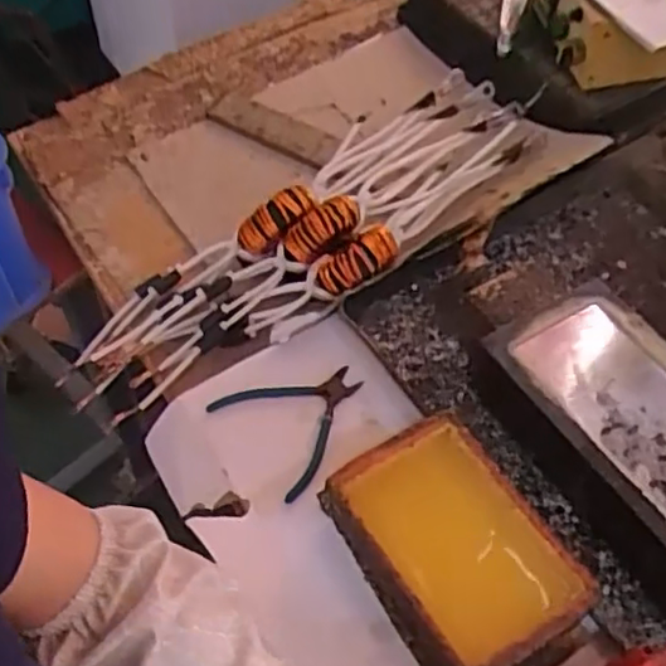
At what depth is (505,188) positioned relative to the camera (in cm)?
91.4

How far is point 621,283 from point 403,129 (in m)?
0.290

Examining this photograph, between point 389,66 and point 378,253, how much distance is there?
39.0 cm

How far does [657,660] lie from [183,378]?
0.493m

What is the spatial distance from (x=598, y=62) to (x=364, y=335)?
1.386ft

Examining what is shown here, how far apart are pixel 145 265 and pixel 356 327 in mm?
261

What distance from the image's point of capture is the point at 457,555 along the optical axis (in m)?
0.663

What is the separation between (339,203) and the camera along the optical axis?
843 mm

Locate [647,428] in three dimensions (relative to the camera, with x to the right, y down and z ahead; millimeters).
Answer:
(261, 80, 675)

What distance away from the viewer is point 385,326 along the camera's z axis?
0.830m

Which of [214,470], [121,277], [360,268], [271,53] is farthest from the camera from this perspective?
[271,53]

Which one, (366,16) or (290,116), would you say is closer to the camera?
(290,116)

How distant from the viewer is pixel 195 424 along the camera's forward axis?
77.1cm

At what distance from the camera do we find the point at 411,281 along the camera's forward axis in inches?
33.77

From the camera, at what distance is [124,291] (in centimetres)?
90.5

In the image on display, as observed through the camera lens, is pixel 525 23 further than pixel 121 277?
Yes

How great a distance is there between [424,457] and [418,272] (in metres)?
0.248

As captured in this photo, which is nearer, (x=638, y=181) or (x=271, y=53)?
(x=638, y=181)

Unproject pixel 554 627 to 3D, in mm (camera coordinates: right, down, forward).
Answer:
(167, 222, 593)

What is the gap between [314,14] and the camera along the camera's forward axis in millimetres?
1186

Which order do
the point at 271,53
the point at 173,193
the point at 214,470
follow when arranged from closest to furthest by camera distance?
1. the point at 214,470
2. the point at 173,193
3. the point at 271,53

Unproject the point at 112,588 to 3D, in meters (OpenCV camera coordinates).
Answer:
(-0.109, 0.126, 0.384)

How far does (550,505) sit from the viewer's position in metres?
0.716
